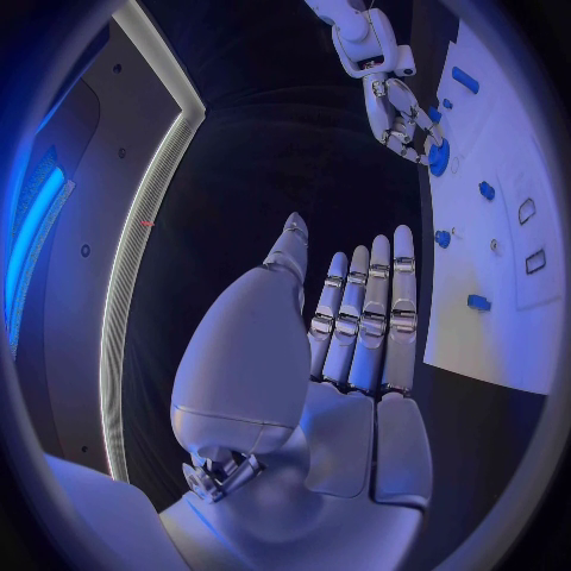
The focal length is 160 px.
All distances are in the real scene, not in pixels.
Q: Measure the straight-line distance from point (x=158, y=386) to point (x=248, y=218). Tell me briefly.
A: ~887 mm
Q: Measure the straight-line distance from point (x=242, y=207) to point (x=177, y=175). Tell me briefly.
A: ~713 mm
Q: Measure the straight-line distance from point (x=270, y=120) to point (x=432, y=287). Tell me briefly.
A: ~1068 mm
